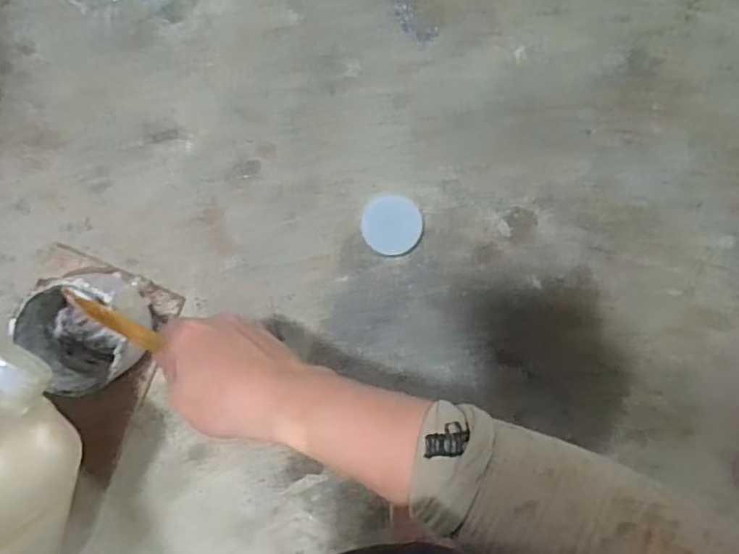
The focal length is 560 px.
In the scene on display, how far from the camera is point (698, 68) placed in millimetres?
436

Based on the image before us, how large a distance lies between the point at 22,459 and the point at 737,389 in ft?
1.711

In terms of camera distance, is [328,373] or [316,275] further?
[316,275]

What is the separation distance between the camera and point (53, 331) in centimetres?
44.4

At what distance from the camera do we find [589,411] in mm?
468

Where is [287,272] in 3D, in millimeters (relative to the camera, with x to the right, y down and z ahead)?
(-65, -4, 451)

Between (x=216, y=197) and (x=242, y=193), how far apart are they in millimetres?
20

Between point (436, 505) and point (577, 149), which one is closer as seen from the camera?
point (436, 505)

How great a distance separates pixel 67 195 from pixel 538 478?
0.399 meters

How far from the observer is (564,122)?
44.1cm

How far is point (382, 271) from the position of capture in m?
0.452

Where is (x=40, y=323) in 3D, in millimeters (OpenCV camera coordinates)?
(-255, 36, 438)

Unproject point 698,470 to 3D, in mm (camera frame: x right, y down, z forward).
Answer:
(276, 162, 473)

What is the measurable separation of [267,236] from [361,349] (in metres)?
0.118

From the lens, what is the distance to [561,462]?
255 mm

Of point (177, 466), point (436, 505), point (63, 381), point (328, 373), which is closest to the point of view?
point (436, 505)

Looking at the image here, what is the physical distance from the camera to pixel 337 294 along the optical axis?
454 millimetres

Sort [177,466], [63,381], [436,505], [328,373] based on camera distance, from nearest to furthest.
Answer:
[436,505] → [328,373] → [63,381] → [177,466]

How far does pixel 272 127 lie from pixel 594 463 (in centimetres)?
32.5

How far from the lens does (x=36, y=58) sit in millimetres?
431

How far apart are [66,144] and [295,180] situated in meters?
0.180

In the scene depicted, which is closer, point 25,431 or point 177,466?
point 25,431

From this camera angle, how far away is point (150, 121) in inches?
17.17
